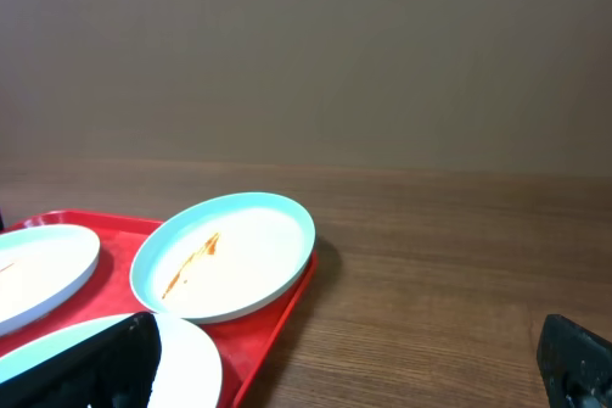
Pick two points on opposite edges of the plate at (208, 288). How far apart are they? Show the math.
True span ≈ 17.9 cm
Edge pixels: (134, 294), (312, 223)
Span in pixels = √((312 - 134)² + (294 - 223)²) = 192 px
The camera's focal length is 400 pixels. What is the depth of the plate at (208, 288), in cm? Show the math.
Distance from the camera = focal length × true span / span in pixels = 400 × 17.9 / 192 = 37.3 cm
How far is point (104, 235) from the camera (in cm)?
48.5
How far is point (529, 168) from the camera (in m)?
0.576
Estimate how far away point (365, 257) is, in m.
0.420
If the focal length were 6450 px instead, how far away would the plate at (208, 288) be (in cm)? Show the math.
Distance from the camera = focal length × true span / span in pixels = 6450 × 17.9 / 192 = 601.3 cm
